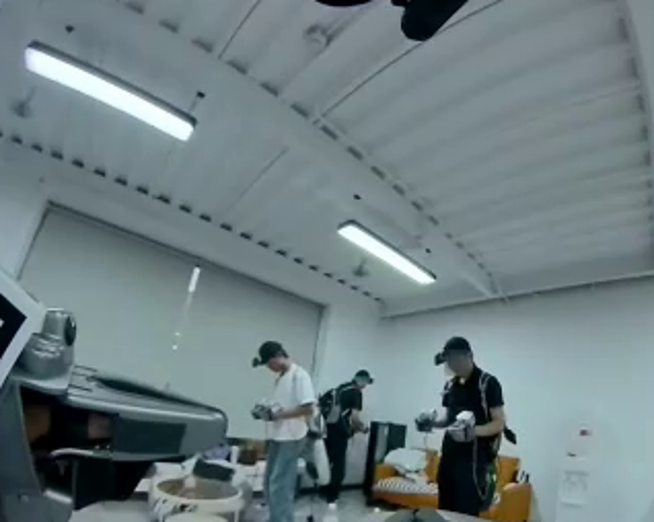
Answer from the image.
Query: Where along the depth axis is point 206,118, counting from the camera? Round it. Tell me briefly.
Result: In camera coordinates, point 206,118 has a depth of 2.3 m.
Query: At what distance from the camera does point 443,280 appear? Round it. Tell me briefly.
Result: The range from the camera to point 443,280 is 3.7 m.
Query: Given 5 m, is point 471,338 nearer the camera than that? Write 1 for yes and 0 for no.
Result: 1
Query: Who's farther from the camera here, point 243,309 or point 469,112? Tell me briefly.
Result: Of point 243,309 and point 469,112, the one farther from the camera is point 243,309.
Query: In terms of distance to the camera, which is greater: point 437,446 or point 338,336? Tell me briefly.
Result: Comparing point 437,446 with point 338,336, the object at greater depth is point 338,336.
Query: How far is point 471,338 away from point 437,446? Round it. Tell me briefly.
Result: Point 471,338 and point 437,446 are 1.4 m apart.
